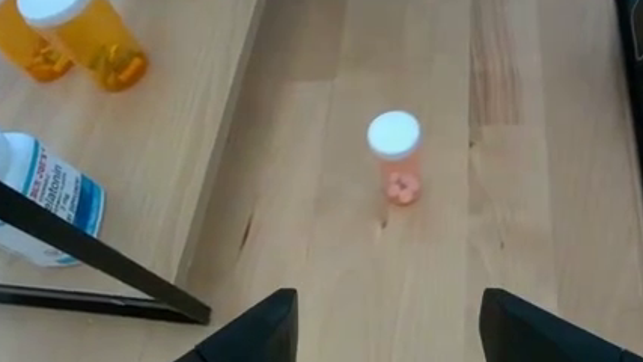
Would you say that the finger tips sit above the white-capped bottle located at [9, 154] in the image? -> no
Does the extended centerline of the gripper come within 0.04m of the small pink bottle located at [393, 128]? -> yes
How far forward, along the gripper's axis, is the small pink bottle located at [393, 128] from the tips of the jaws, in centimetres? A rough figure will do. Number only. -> 16
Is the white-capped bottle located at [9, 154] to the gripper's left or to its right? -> left
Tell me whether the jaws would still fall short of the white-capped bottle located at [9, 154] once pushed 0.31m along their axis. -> no
